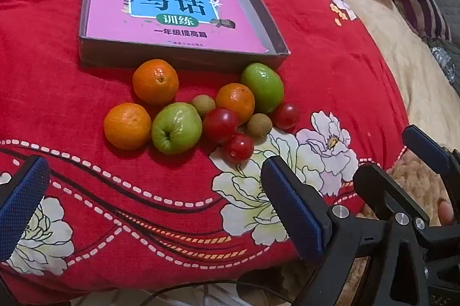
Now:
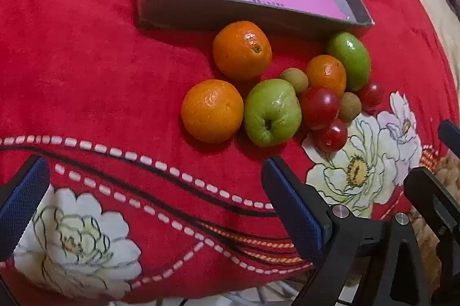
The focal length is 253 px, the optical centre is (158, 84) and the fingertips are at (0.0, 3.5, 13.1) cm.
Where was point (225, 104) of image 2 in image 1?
[132, 120]
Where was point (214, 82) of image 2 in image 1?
[128, 104]
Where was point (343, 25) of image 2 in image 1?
[257, 57]
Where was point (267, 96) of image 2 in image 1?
[167, 114]
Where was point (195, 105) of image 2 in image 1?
[111, 120]
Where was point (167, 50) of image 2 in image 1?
[98, 82]
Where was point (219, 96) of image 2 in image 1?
[129, 113]
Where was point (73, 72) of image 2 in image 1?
[30, 95]
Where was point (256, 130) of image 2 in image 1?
[158, 140]
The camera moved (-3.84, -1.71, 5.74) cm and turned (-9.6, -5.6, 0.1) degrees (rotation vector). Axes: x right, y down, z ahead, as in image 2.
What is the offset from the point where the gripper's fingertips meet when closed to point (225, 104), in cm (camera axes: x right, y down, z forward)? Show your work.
Match in image 1: (132, 120)
Lens distortion: small
Corrected for the turn = (132, 120) rotated by (9.6, 5.6, -0.1) degrees = (157, 77)
Shift in x = 157 − 225 = -68 px
Pixels from centre = 157 − 158 = -1 px
Depth = (focal length × move right − pixels from centre × move ahead) ÷ shift = (253 × (-3.84) − (-1) × 5.74) ÷ (-68) = (-971.52 − (-5.74)) ÷ (-68) = -965.78 ÷ (-68) = 14.2 cm
Right of the camera ≈ 3.9 cm
Down from the camera ≈ 1.2 cm
From the fingertips = (right, down, depth) − fingertips = (3.9, 1.2, 14.2) − (0.0, 3.5, 13.1) = (3.9, -2.3, 1.1) cm
Would closing now pinch that exact spot? no
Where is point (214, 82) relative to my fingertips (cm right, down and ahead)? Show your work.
Match in image 1: (128, 104)
Lens distortion: small
Corrected for the turn = (128, 104) rotated by (9.6, 5.6, -0.1) degrees = (153, 62)
Shift in x = 153 − 214 = -61 px
Pixels from centre = 153 − 158 = -5 px
Depth = (focal length × move right − pixels from centre × move ahead) ÷ shift = (253 × (-3.84) − (-5) × 5.74) ÷ (-61) = (-971.52 − (-28.7)) ÷ (-61) = -942.82 ÷ (-61) = 15.5 cm
Right of the camera = (x − centre x) × depth ÷ focal length = (214 − 158) × 15.5 ÷ 253 = 3.4 cm
Down from the camera = (y − centre y) × depth ÷ focal length = (82 − 84) × 15.5 ÷ 253 = -0.1 cm
From the fingertips = (right, down, depth) − fingertips = (3.4, -0.1, 15.5) − (0.0, 3.5, 13.1) = (3.4, -3.6, 2.4) cm
Would closing now pinch that exact spot? no
